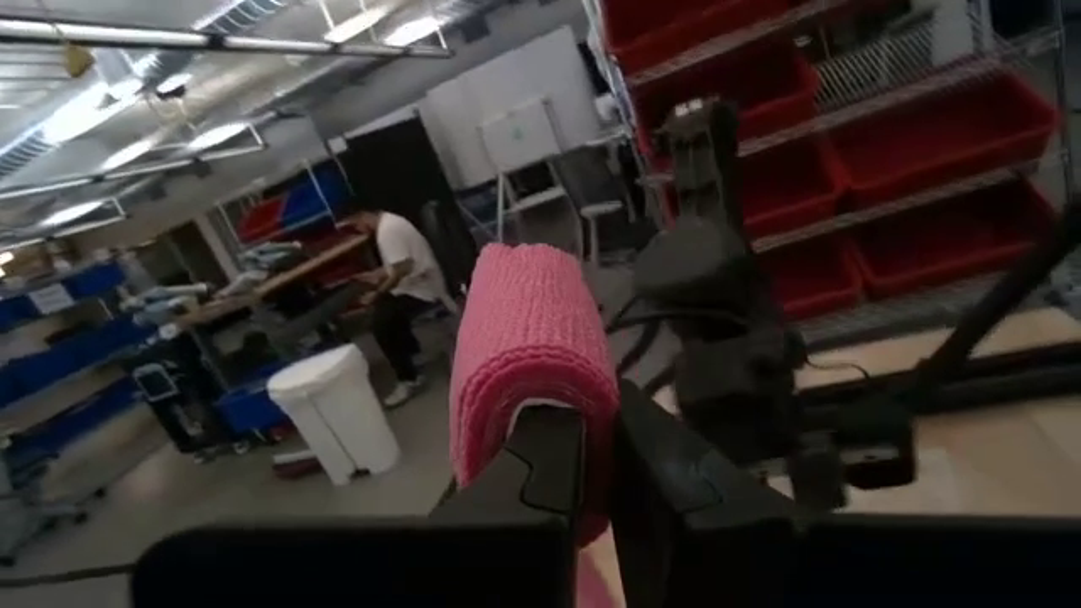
Q1. Quick check: width of the white waste bin at (x=321, y=389)? Say it as you would aloud.
A1. Thirty-eight centimetres

Q2. How long would the white waste bin at (x=321, y=389) be if I held it up to a ruler? Say it as you would aloud.
A2. Fifty-nine centimetres

Q3. Depth estimate for the white waste bin at (x=321, y=389), please. Say it as you would aloud.
A3. Two hundred forty-six centimetres

